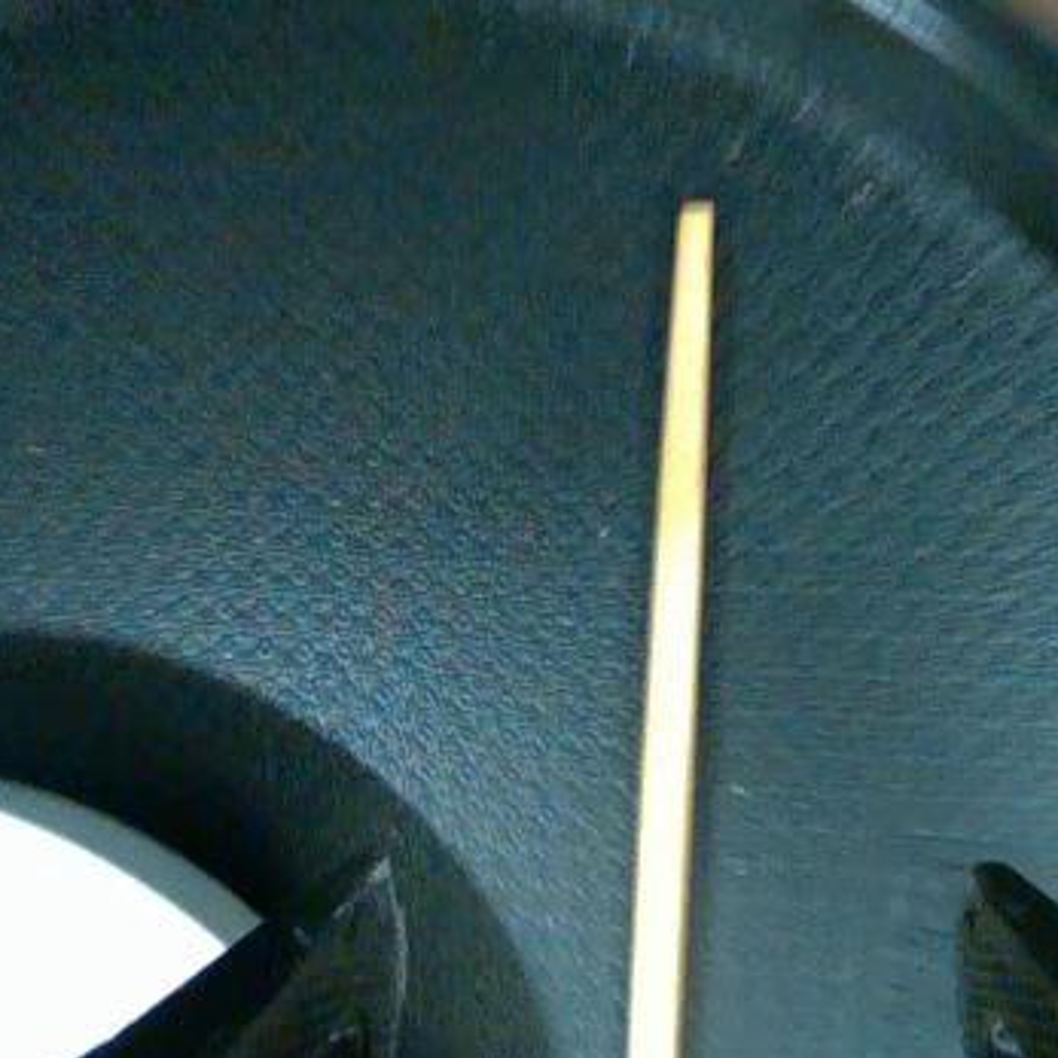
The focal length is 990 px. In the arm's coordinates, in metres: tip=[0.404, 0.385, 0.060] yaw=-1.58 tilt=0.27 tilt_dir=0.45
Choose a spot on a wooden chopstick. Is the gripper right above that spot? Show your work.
Wooden chopstick: pixel (666, 779)
Going straight down, the gripper lands at: (711, 695)
Error right in the image: about -0.007 m
Error up in the image: about -0.014 m
Image right, in the arm's axes = (cos(yaw), sin(yaw)) = (cos(-1.58), sin(-1.58)) = (-0.009, -1.000)
Image up, in the arm's axes = (-sin(yaw), cos(yaw)) = (1.000, -0.009)
Move = error right * image right + error up * image up = -0.007 * (-0.009, -1.000) + (-0.014) * (1.000, -0.009) = (-0.014, 0.007) m
Target = tip + move = (0.404, 0.385) + (-0.014, 0.007) = (0.390, 0.392) m
Length of the move = sqrt((-0.014)^2 + 0.007^2) = 0.016 m
Lined up (within 0.02 m)? 0.016 < 0.02, so yes
